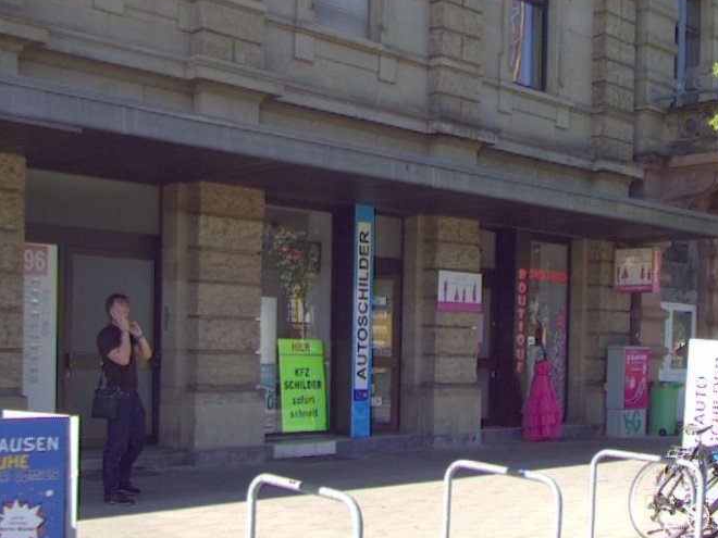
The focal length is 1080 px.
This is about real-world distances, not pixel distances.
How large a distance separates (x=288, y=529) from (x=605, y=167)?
35.8ft

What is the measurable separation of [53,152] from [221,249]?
2265mm

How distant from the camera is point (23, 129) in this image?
9619 millimetres

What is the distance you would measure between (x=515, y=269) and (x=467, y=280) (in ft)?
4.81

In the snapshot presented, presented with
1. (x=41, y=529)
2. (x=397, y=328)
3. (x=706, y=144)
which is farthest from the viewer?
(x=706, y=144)

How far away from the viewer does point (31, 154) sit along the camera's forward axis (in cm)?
1085

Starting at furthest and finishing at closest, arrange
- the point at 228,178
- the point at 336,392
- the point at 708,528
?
the point at 336,392 > the point at 228,178 > the point at 708,528

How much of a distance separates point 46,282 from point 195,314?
167 cm

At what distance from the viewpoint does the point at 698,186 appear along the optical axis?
18.4m

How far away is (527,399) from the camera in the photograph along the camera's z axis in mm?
16054

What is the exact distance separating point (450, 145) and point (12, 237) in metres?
6.64

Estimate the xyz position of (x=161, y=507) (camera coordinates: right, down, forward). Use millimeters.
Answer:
(-1680, 1954, 9042)

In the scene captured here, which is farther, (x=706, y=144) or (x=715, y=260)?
(x=715, y=260)

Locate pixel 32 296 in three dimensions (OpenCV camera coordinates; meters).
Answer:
(-3.39, 0.27, 11.17)

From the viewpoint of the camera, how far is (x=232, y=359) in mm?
12217

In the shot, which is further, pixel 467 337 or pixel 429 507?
pixel 467 337

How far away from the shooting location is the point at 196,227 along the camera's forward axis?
1207cm

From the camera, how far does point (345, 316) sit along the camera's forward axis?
1391 centimetres

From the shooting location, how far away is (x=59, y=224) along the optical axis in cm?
1143

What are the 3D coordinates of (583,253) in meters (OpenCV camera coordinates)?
(3.63, -0.23, 17.67)

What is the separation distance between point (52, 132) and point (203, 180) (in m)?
2.67

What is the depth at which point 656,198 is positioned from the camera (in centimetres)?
1840

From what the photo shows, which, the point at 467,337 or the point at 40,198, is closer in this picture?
the point at 40,198
